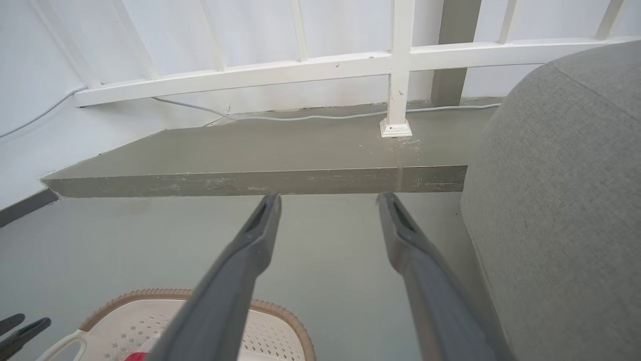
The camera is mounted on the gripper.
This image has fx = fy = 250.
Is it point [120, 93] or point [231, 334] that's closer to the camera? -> point [231, 334]
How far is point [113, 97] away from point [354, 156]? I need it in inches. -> 25.6 in
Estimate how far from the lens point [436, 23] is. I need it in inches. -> 26.0 in
